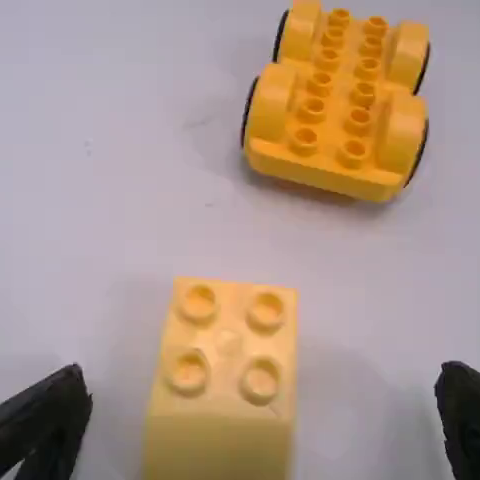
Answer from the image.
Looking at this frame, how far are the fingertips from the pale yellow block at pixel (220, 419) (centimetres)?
1.8 cm.
